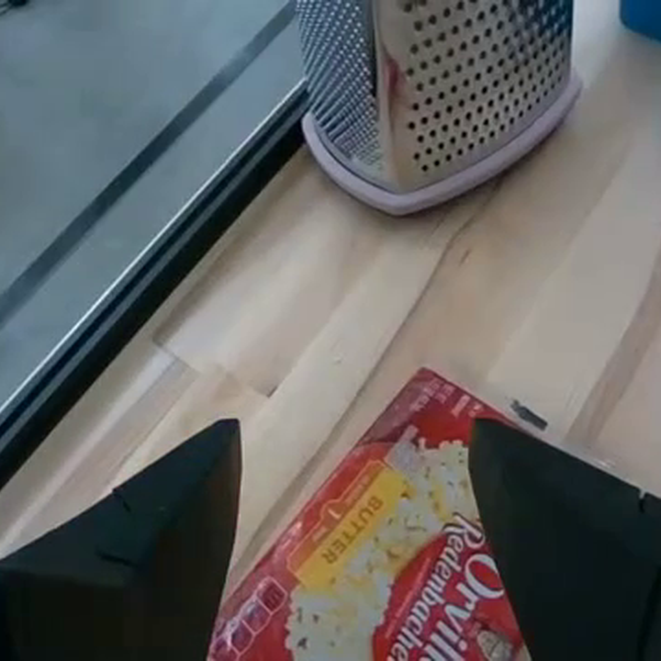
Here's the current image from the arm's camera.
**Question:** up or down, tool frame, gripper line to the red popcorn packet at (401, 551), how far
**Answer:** Down: 11.2 centimeters.

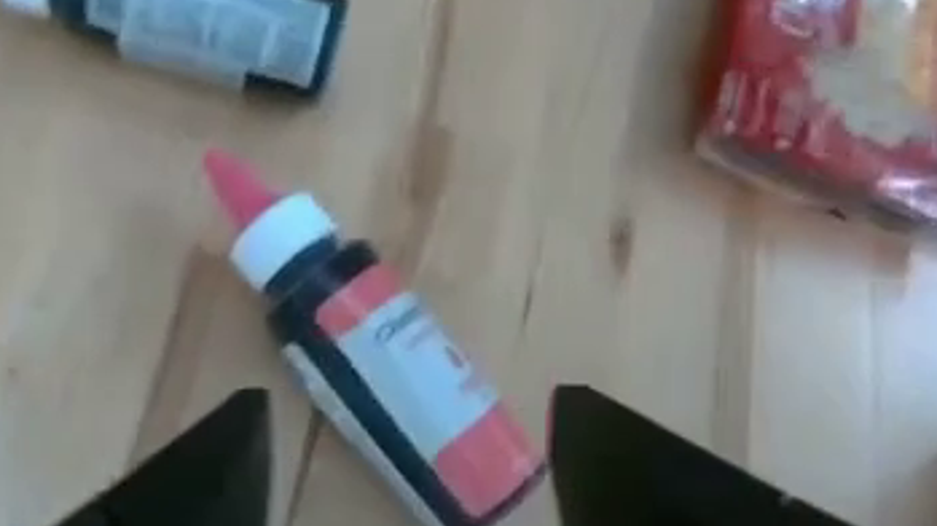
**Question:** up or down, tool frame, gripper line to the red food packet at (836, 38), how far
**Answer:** Up: 3.0 centimeters.

